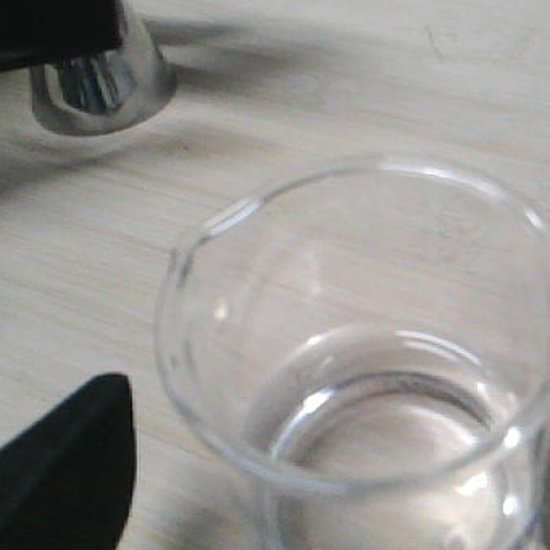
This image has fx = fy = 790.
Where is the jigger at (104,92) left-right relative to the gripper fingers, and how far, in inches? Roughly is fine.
Left 3 in
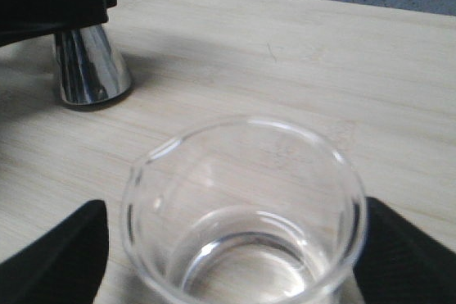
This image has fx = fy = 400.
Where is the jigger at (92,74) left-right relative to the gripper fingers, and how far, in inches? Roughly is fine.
Left 3 in
